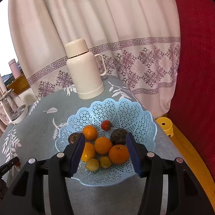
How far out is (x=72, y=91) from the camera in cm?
51.7

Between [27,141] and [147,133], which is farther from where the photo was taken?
[27,141]

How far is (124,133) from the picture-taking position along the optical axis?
0.700 ft

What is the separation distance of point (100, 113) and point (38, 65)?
0.549 m

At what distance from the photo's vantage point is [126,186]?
13.9cm

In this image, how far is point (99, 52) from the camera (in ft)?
1.892

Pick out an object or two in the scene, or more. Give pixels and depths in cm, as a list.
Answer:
- cream thermos (84, 71): 36.1 cm
- red tomato (106, 125): 25.2 cm
- pale blue lattice fruit basket (133, 112): 24.4 cm
- yellow stool (164, 124): 90.8 cm

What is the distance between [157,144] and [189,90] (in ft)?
2.763

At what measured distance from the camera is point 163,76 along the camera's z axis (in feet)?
2.454

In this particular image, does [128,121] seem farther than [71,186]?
Yes

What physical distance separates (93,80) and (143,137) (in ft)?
0.954

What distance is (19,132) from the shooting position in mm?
348

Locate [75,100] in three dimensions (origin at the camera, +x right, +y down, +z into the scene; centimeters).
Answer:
(-14.1, -2.9, 43.4)

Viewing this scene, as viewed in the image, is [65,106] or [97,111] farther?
[65,106]

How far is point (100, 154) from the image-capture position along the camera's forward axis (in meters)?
0.206

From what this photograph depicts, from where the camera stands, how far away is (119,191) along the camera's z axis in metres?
0.134

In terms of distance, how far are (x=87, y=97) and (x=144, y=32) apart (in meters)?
0.571

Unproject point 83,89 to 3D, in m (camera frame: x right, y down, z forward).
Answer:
(-0.098, -0.074, 0.402)
